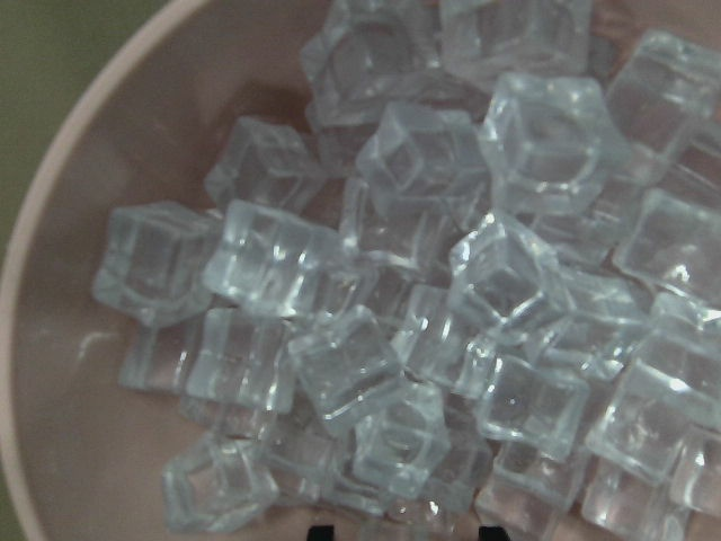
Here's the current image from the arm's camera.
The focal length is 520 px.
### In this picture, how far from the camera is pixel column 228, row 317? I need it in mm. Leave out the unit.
135

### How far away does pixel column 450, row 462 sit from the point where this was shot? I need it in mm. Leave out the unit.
151

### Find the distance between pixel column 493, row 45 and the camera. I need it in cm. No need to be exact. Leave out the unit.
11

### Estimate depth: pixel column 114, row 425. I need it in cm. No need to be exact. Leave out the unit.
13

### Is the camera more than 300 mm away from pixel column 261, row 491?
no

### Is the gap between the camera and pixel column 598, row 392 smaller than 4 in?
no

